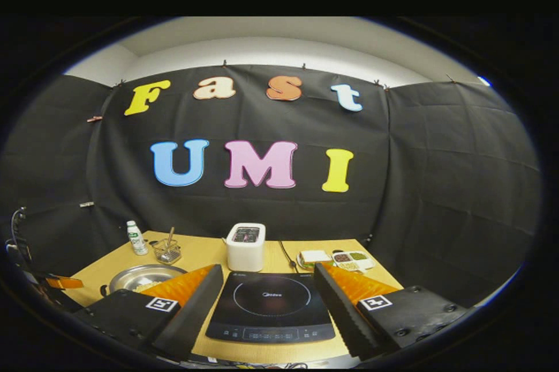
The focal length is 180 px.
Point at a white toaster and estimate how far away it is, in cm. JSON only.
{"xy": [245, 239], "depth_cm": 59.8}
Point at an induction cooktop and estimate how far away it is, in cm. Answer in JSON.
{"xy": [270, 311], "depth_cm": 35.3}
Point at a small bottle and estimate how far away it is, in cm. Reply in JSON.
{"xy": [135, 234], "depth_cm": 56.1}
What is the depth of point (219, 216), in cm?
89.5
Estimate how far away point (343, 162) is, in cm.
84.0
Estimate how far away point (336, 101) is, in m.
0.729
